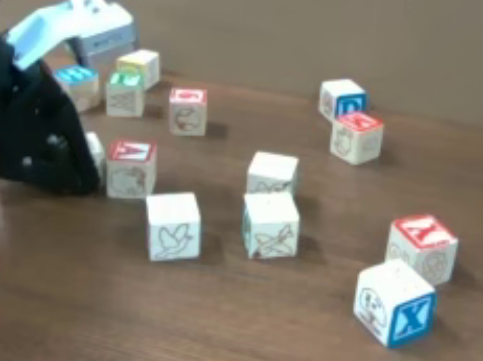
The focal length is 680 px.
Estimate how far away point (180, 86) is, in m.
0.653
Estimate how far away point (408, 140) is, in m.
0.582
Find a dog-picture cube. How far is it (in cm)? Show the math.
Position in the image: (425, 245)
Opposite edges: (392, 228), (454, 262)
Size in the image = sqrt((454 - 392)^2 + (262 - 228)^2) = 71 px
Physical size ≈ 4.2 cm
Distance from the camera = focal length * physical size / size in the image = 680 * 4.2 / 71 = 40.2 cm
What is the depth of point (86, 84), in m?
0.586
